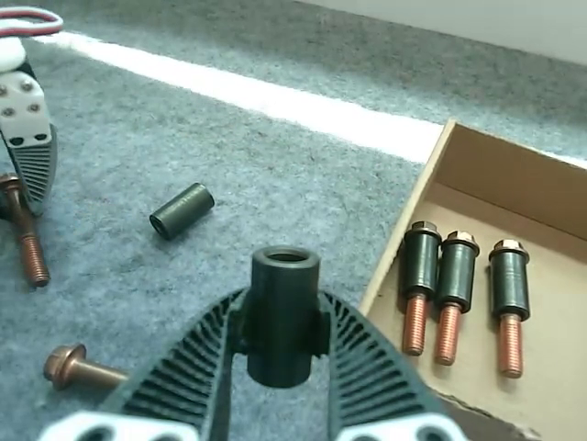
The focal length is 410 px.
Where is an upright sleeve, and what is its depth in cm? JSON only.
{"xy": [285, 276], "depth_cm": 10.8}
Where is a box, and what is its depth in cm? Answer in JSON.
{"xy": [515, 184], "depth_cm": 25.4}
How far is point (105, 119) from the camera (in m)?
0.293
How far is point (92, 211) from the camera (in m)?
0.243
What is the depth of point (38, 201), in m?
0.227
